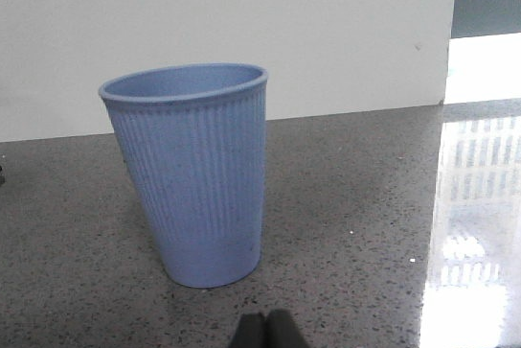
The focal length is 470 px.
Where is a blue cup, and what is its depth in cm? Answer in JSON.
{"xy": [195, 172], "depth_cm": 21.8}
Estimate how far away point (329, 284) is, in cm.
25.6
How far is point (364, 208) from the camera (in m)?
0.334
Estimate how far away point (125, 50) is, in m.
0.513
